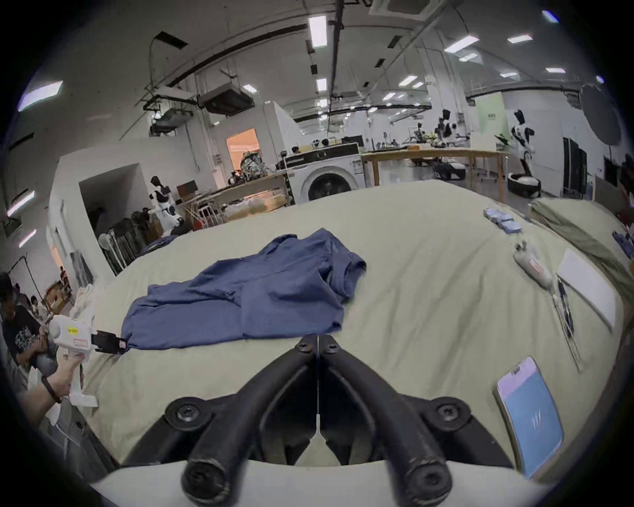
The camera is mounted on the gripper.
Along the viewing direction, how far away is the point at 420,213?

546 millimetres

Does the point at 437,225 lie farther from the camera than the point at 446,128? (Y/N)

N

Tell me the distance between the camera and the point at 265,152.

5581 millimetres

Let me check the distance from the point at 212,269 to the point at 265,152.

6331 millimetres

How far off is the point at 221,126 from whoever took this picture?

5028 millimetres

Do you think the point at 212,269 or the point at 461,308 is closer to the camera?

The point at 461,308

How far off is the point at 461,308 from the point at 446,128?

4426 millimetres

